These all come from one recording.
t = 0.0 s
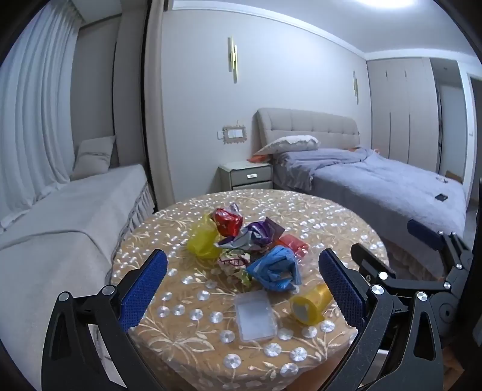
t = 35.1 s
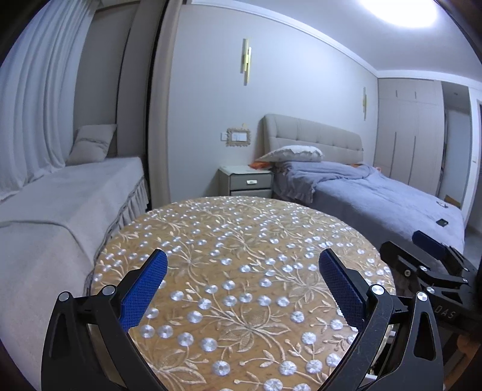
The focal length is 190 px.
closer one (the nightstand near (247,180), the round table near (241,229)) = the round table
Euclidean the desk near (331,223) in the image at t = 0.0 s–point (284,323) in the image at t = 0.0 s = 0.38 m
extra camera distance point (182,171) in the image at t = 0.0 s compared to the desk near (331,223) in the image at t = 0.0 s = 1.40 m
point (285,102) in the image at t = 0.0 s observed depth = 2.09 m
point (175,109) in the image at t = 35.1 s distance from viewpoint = 1.62 m
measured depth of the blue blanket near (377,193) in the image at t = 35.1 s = 1.22 m
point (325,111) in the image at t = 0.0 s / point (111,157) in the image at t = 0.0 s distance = 2.80 m
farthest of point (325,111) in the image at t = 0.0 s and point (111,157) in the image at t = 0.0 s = point (325,111) in the image at t = 0.0 s
